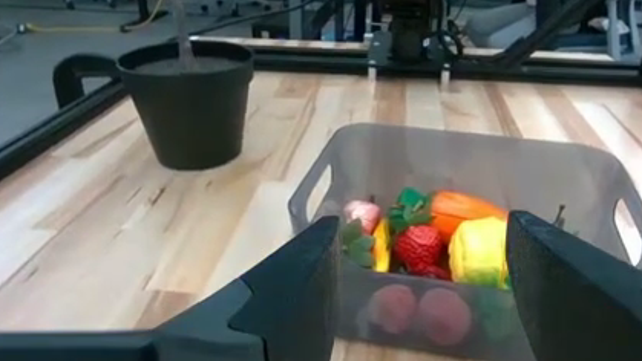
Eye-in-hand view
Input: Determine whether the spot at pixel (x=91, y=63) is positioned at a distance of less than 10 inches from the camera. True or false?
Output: False.
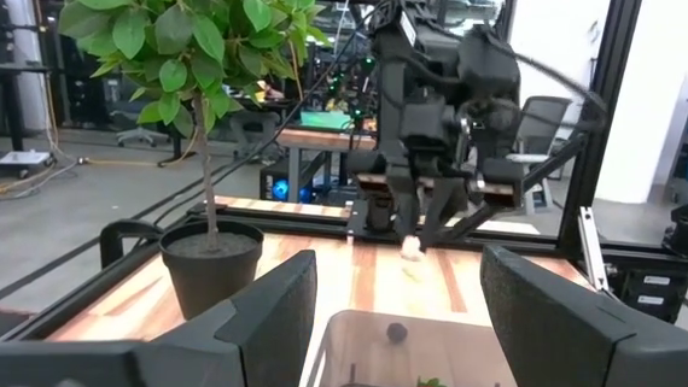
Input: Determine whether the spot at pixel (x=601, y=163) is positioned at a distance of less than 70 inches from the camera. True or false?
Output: True.
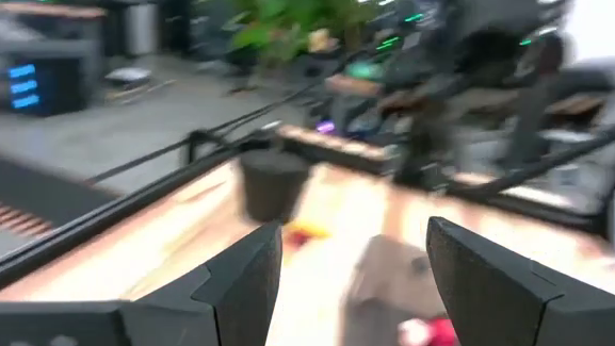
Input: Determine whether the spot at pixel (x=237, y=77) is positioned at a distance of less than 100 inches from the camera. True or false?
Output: False.
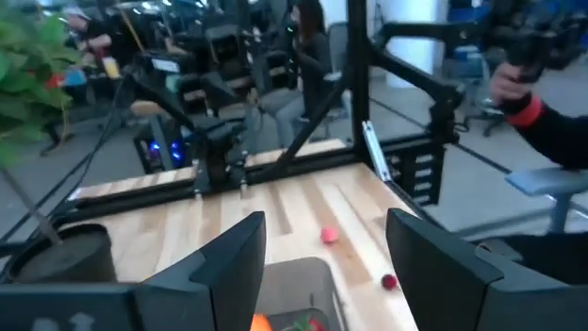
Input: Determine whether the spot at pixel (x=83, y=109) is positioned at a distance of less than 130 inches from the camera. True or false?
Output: False.
